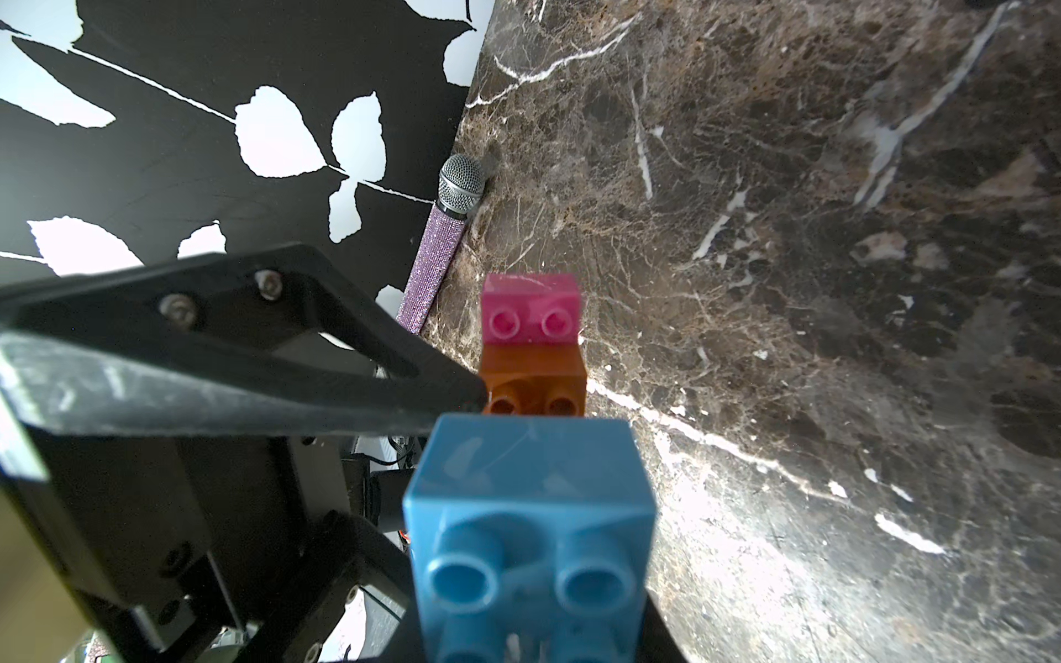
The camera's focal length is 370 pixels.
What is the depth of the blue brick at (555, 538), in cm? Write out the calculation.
True span: about 3.1 cm
Edges: (410, 538), (651, 538)
Apparent span = 651 - 410 = 241 px
Depth = focal length * true span / apparent span = 370 * 3.1 / 241 = 4.8 cm
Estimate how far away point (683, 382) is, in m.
0.212
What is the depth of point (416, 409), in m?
0.076
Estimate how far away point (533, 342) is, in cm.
11.7
